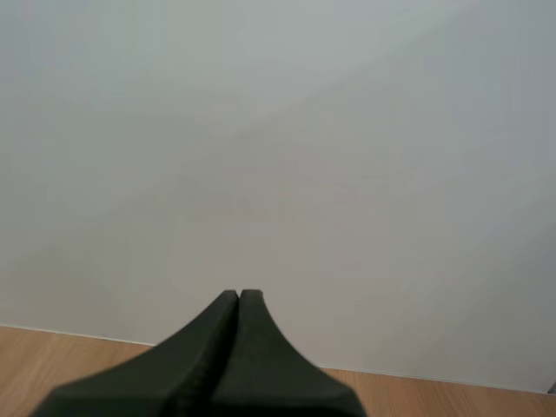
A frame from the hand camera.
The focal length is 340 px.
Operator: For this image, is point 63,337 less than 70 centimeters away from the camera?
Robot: Yes.
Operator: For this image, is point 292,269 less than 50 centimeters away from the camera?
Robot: Yes.
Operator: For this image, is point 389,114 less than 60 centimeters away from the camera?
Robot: Yes.
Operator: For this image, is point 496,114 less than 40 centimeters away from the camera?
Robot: Yes.
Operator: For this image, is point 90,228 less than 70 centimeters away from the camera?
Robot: Yes.
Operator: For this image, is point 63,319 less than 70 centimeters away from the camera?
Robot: Yes.
